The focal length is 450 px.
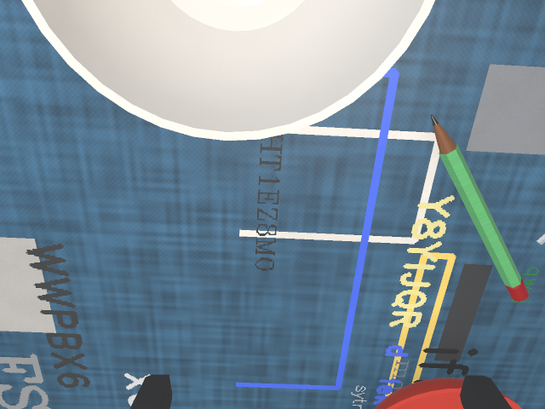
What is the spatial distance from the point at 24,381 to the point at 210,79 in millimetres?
218

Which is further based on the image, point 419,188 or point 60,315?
point 60,315

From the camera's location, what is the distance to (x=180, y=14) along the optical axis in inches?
6.49

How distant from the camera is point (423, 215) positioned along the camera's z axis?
212 millimetres

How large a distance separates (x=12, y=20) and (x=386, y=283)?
20.1cm

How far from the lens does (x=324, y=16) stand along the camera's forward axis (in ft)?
0.525

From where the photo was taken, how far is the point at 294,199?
8.18 inches

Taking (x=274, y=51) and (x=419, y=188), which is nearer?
(x=274, y=51)

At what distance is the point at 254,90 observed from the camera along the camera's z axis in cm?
16.1

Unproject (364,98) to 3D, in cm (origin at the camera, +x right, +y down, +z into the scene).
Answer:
(3.8, -4.4, 18.5)

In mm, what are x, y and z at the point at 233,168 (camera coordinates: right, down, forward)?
(-17, -16, 200)

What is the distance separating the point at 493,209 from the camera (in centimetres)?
21.0

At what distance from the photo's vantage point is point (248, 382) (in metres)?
0.265

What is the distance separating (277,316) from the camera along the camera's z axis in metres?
0.241

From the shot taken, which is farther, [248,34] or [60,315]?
[60,315]

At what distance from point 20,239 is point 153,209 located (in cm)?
6.9

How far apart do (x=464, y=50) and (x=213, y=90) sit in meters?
0.100
